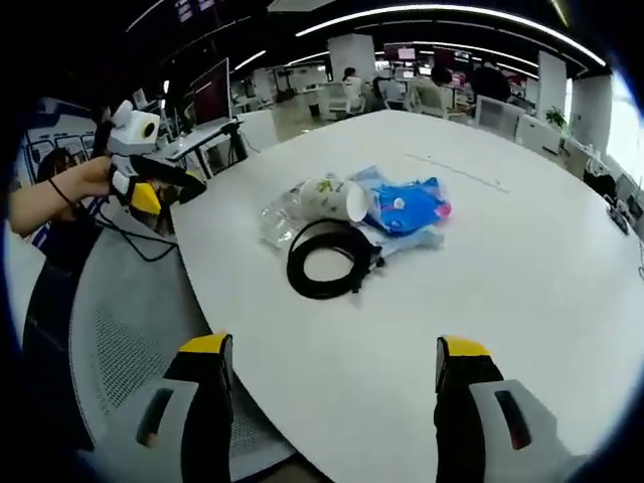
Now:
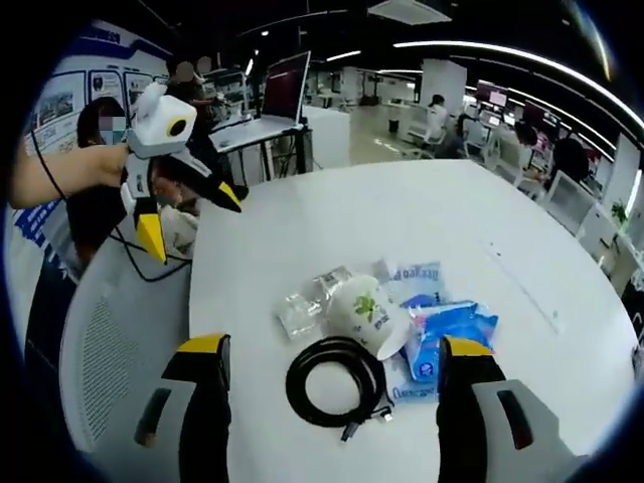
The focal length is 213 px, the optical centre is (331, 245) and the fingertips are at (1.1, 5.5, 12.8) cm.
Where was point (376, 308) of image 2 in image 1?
[333, 183]
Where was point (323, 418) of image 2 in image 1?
[329, 288]
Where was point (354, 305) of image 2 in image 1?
[317, 188]
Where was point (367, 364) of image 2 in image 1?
[347, 237]
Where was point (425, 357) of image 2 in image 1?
[391, 216]
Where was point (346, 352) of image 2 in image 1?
[327, 231]
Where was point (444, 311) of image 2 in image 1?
[392, 190]
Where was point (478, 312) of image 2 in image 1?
[420, 183]
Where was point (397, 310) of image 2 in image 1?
[350, 181]
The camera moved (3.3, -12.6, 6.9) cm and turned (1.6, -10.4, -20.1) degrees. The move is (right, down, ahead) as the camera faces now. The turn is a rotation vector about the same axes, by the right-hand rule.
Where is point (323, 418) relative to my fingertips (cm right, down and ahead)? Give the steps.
In image 1: (329, 288)
Lens distortion: too large to triangulate
Depth by eye ≈ 17.2 cm
Right of the camera ≈ -0.9 cm
Down from the camera ≈ 18.6 cm
Offset = (right, down, depth) - fingertips = (-0.9, 18.6, 17.2) - (1.1, 5.5, 12.8) = (-2.0, 13.1, 4.4) cm
Between the fingers? no
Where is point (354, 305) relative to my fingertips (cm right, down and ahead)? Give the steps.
In image 1: (317, 188)
Lens distortion: small
Corrected for the turn = (317, 188) rotated by (-1.6, 10.4, 20.1) degrees = (375, 199)
Shift in y = 199 - 305 = -106 px
Pixels from centre = 199 - 245 = -46 px
Depth = (focal length · move down - pixels from centre · move ahead) / shift = (213 · (-12.6) - (-46) · 6.9) / (-106) = (-2683.8 - (-317.4)) / (-106) = -2366.4 / (-106) = 22.3 cm
Right of the camera ≈ 2.5 cm
Down from the camera ≈ 6.5 cm
Offset = (right, down, depth) - fingertips = (2.5, 6.5, 22.3) - (1.1, 5.5, 12.8) = (1.4, 1.0, 9.5) cm
Between the fingers? no
